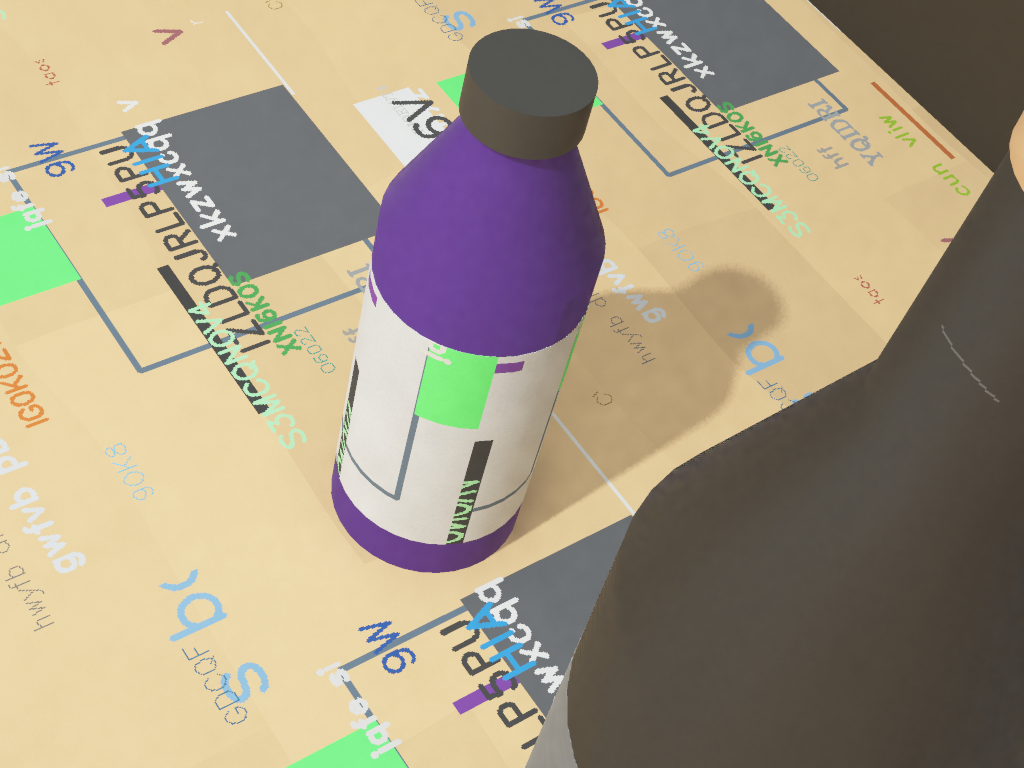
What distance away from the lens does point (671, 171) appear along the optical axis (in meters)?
0.610

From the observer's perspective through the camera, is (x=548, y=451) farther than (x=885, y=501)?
Yes

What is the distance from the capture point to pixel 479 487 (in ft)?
1.472

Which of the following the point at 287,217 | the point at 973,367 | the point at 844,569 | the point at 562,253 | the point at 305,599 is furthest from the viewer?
the point at 287,217

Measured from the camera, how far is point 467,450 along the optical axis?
0.434 meters

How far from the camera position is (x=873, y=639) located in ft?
0.741

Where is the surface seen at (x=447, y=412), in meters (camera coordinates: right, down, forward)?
(-0.016, 0.007, 0.422)

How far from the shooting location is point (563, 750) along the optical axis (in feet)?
0.943

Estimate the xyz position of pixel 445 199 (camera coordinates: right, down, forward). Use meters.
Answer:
(-0.016, -0.043, 0.385)

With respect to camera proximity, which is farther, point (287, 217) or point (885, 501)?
point (287, 217)

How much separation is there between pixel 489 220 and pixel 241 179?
0.672 feet

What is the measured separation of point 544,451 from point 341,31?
0.204 m

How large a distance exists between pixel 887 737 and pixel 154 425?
1.011ft

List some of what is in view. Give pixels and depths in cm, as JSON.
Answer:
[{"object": "bottle", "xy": [471, 311], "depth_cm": 39.2}]

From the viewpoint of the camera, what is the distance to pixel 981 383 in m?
0.201

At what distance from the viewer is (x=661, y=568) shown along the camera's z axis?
0.827 feet

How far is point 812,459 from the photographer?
23.0 centimetres

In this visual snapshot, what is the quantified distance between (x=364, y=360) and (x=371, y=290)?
23mm
